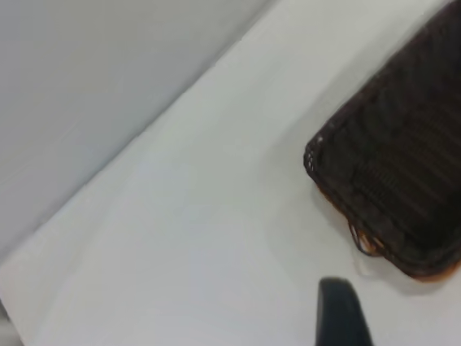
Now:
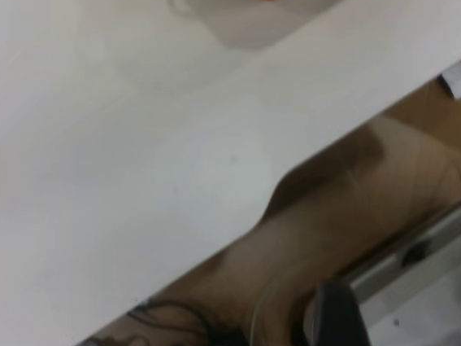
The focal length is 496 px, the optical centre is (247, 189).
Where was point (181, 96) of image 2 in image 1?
[375, 338]
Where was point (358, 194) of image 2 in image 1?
out of view
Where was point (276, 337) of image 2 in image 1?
out of view
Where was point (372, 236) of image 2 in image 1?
out of view
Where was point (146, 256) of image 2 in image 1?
out of view
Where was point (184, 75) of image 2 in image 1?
[374, 322]
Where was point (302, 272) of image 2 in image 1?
out of view
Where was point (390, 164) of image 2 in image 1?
out of view
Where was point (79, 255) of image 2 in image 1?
out of view
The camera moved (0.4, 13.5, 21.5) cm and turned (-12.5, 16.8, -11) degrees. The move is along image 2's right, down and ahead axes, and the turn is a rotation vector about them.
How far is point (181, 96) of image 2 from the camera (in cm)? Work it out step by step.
Same point in image 1: (375, 338)
Lens distortion: small
Without the rotation = (375, 338) rotated by (12.5, -16.8, 11) degrees = (206, 230)
Disparity in y = 230 - 96 = 134 px
Pixels from centre = 230 - 189 = 41 px
Depth = (focal length * move down - pixels from centre * move ahead) / disparity = (496 * 13.5 - 41 * 21.5) / 134 = (6696 - 881.5) / 134 = 5814.5 / 134 = 43.4 cm
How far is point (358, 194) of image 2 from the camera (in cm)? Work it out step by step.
Same point in image 1: out of view, so can't triangulate
Depth: about 128.9 cm
